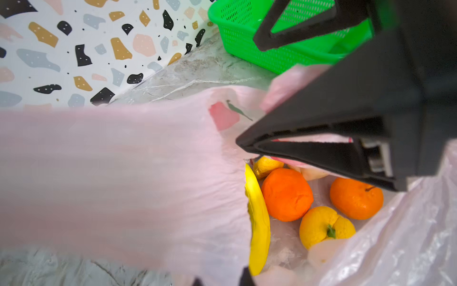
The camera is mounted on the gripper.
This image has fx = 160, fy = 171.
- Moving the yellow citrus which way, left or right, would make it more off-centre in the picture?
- Right
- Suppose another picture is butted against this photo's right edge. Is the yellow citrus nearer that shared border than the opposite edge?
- Yes
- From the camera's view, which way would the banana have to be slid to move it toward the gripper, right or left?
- Left
